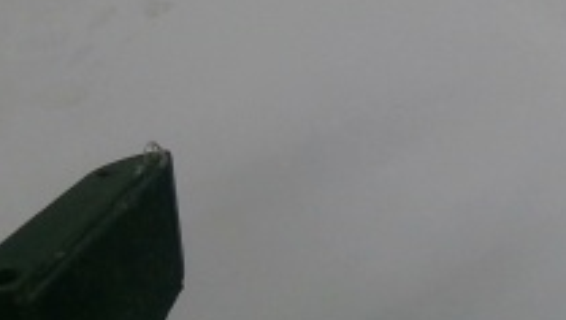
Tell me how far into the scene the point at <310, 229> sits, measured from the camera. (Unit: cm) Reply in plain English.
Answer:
The z-distance from the camera to the point at <310, 229> is 18.0 centimeters.
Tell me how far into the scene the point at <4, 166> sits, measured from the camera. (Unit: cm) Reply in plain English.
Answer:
The z-distance from the camera to the point at <4, 166> is 21.2 centimeters.
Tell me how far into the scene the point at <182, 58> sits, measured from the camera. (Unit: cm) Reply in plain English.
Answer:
The z-distance from the camera to the point at <182, 58> is 23.6 centimeters.
